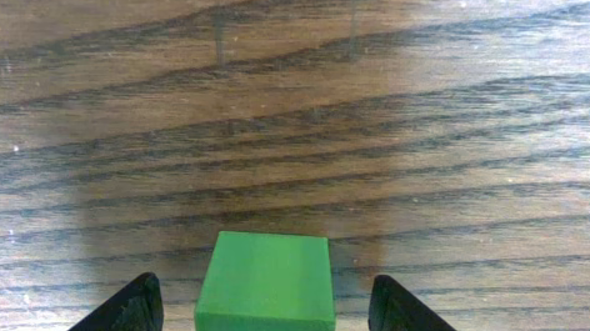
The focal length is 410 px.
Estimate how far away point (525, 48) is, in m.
0.08
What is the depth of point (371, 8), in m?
0.07
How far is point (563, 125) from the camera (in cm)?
8.2
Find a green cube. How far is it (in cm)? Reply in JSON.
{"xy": [264, 315], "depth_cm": 7.5}
